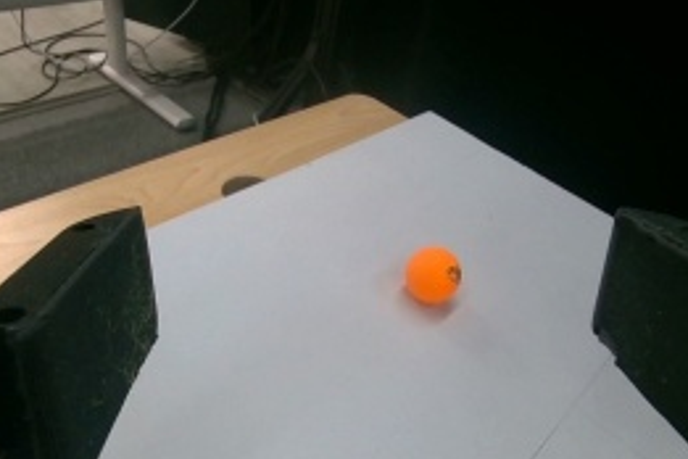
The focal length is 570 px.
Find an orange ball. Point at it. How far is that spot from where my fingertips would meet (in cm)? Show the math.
Where the fingertips would meet: pixel (364, 265), depth: about 10.8 cm
Orange ball: pixel (436, 265), depth: about 39.4 cm
Ahead = object depth - fingertip depth = 39.4 - 10.8 = 28.6 cm
Right of the fingertips: about 6.2 cm
Down from the fingertips: about -1.3 cm
Straight-line distance = sqrt(ahead^2 + right^2 + down^2) = sqrt(28.6^2 + 6.2^2 + (-1.3)^2) = 29.3 cm
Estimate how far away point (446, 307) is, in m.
0.420
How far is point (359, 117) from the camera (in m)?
0.654
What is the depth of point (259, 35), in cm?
177.7
